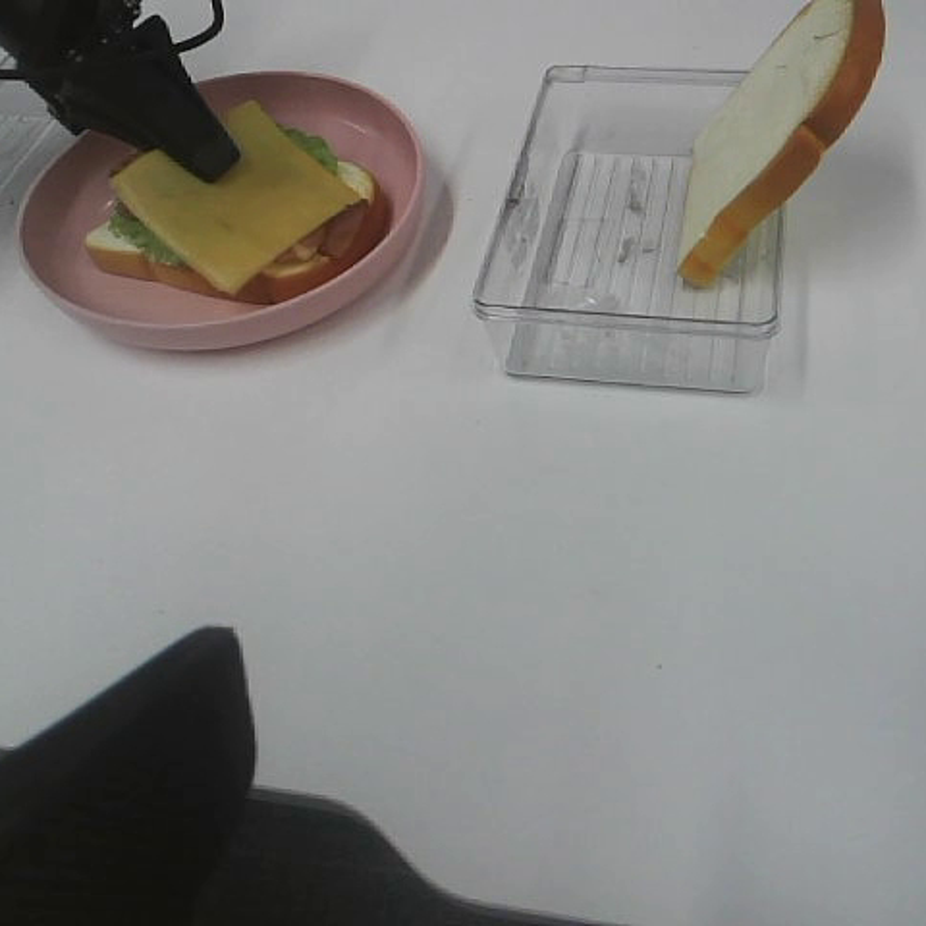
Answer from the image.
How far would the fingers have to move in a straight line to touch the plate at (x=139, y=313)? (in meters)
~0.434 m.
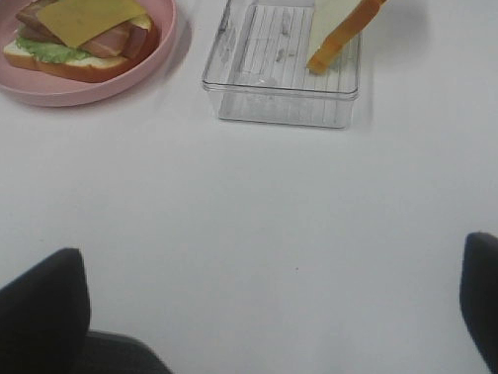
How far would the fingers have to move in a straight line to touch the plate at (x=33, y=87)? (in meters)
~0.433 m.
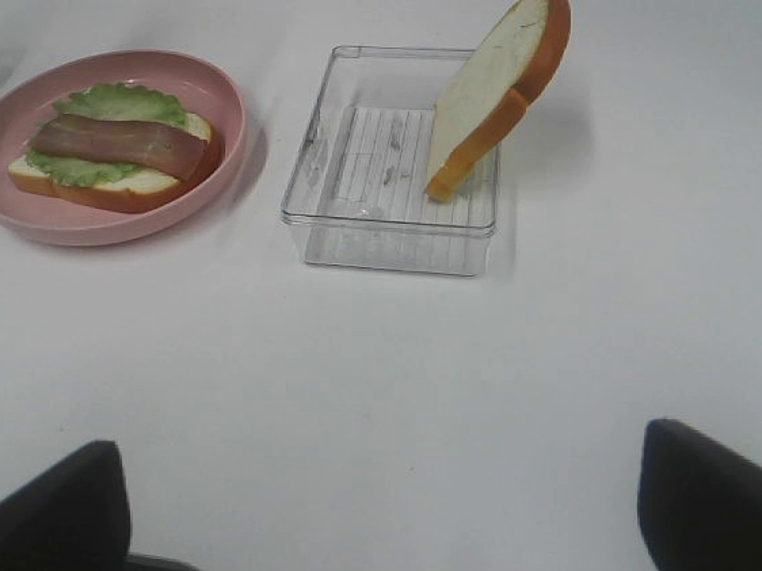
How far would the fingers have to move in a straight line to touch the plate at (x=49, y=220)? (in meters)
~0.433 m.
